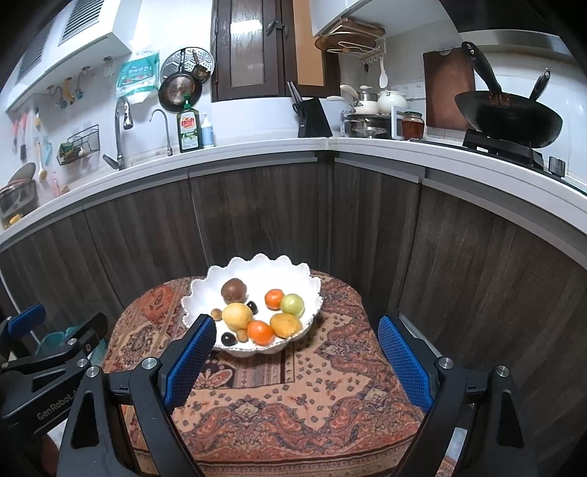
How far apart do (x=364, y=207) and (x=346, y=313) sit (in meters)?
0.28

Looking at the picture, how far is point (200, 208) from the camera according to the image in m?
0.62

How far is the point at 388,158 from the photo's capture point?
425 millimetres

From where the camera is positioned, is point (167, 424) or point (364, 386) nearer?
point (167, 424)

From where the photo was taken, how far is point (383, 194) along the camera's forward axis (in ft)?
1.56

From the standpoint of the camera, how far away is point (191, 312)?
406 millimetres

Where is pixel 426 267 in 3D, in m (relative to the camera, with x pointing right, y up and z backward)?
(0.256, -0.030, -0.396)

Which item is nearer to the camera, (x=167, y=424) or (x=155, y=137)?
(x=167, y=424)

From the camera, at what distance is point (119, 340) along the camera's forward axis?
367mm

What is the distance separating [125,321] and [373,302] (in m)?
0.67

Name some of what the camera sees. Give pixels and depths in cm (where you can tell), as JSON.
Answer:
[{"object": "patterned cloth", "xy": [294, 388], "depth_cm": 31.1}, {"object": "white scalloped bowl", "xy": [294, 272], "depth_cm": 51.7}, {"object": "wok", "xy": [509, 119]}]

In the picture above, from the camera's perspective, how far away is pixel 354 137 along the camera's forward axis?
1062 millimetres

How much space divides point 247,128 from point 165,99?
476mm

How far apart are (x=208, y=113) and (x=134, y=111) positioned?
0.42 metres

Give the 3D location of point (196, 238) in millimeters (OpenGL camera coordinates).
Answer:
(-315, 45, -662)

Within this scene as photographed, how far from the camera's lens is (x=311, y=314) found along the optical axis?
1.342 feet

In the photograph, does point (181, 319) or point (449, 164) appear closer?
point (449, 164)

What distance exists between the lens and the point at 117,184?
47.9 centimetres
